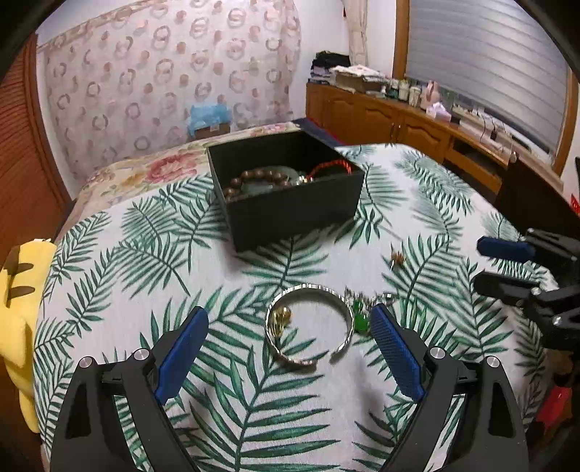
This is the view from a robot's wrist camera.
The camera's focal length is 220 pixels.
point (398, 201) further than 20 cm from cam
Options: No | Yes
Yes
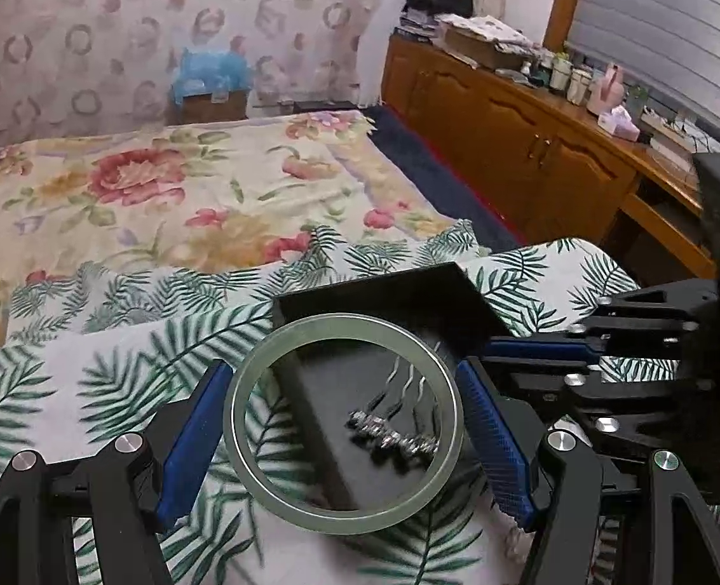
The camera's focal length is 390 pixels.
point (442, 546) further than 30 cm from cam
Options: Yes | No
No
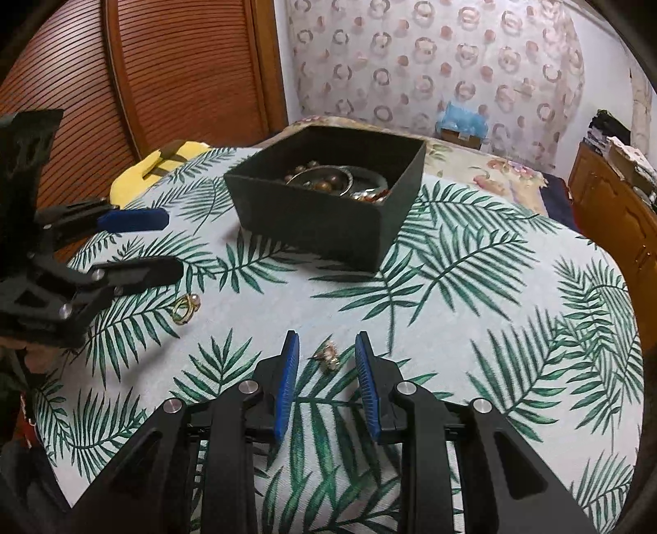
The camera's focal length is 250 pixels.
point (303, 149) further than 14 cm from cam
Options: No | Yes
Yes
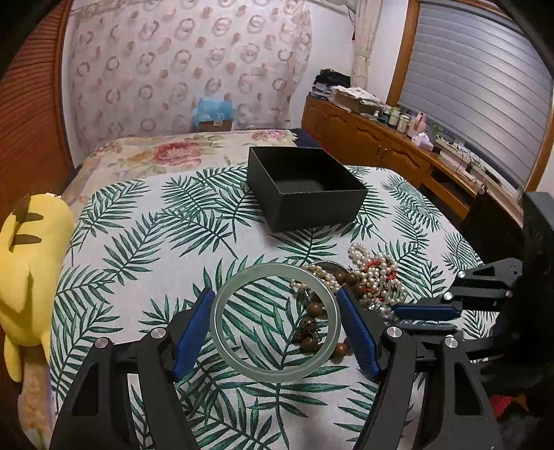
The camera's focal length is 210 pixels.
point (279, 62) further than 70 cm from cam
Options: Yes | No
Yes
